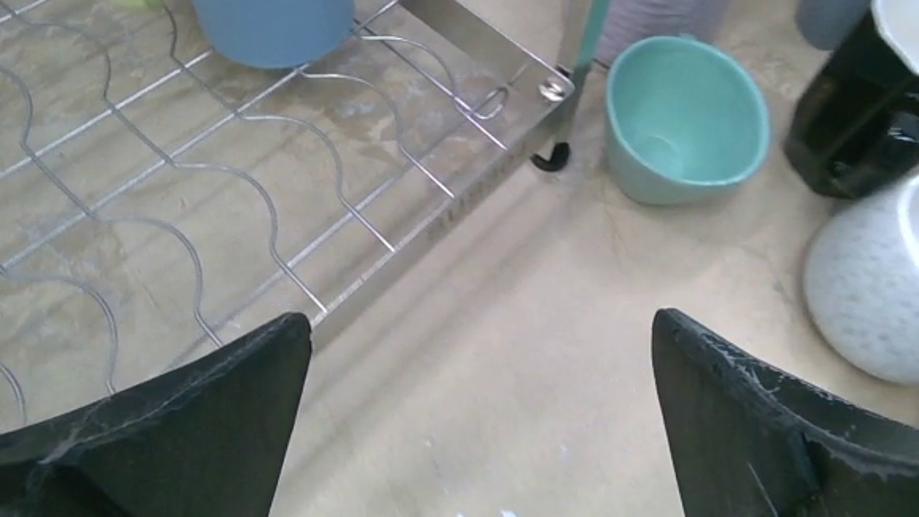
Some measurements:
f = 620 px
**To slide the black cup at 875,114 toward the centre of the photo, which side of it should I push, left or right?**
right

**If each half of the frame held a separate inventory, which half's inventory, right or left, would be missing the rack at 191,196?**
right

**If this picture were projected onto a translucent screen, which side would the speckled cup at 907,275 be on for someone watching from behind it: left or right?**
left

**Is the claim 'the black cup at 875,114 is not on the right side of the photo' correct?**
no

